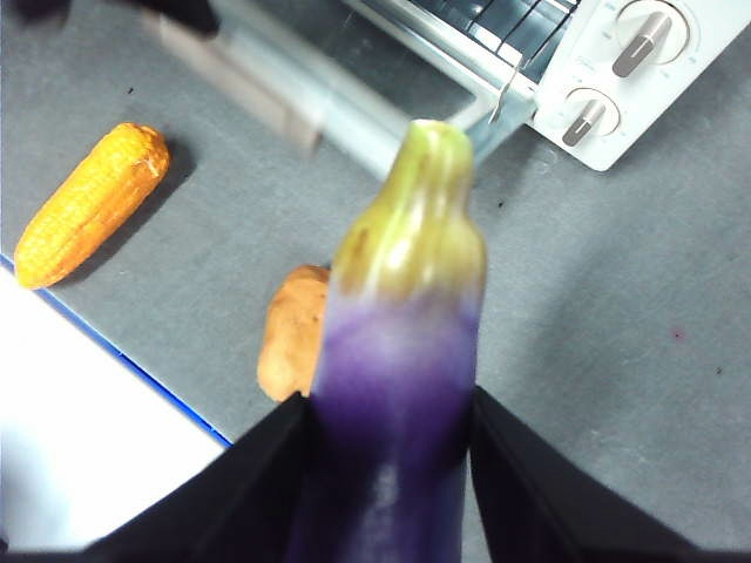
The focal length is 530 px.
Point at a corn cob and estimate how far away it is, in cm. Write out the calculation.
Position in the image: (126, 164)
Edge pixels: (22, 284), (155, 131)
Apparent span = √((155 − 22)² + (284 − 131)²) = 203 px
True span ≈ 13.7 cm
Depth = focal length × true span / apparent span = 530 × 13.7 / 203 = 35.8 cm
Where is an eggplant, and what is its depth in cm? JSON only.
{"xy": [381, 497], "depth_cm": 9.7}
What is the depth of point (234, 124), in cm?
41.5
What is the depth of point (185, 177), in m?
0.403
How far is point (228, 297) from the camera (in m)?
0.382
